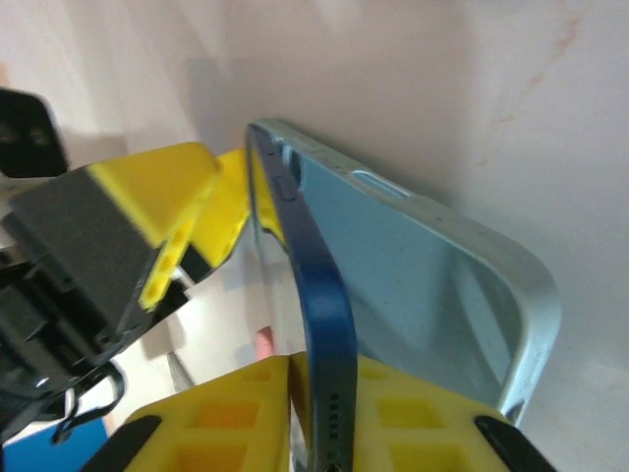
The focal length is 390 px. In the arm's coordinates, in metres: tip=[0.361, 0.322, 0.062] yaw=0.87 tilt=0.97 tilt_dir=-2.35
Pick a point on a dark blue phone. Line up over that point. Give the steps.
Dark blue phone: pixel (319, 295)
Spot straight below the gripper: (447, 310)
Offset right in the picture ≈ 0.016 m (measured in the arm's xy plane; from this camera angle, the point appears left of the landing spot)
Offset up in the picture ≈ 0.035 m
Picture right, in the arm's axes = (cos(yaw), sin(yaw)) = (cos(0.87), sin(0.87)) = (0.645, 0.764)
Picture up, in the arm's axes = (-sin(yaw), cos(yaw)) = (-0.764, 0.645)
Move = offset right × picture right + offset up × picture up = 0.016 × (0.645, 0.764) + 0.035 × (-0.764, 0.645) = (-0.016, 0.035) m
Goal = tip + move = (0.361, 0.322) + (-0.016, 0.035) = (0.345, 0.357) m
Length of the move = √((-0.016)² + 0.035²) = 0.038 m
Lined up before moving (within 0.02 m)? 0.038 ≥ 0.02, so no
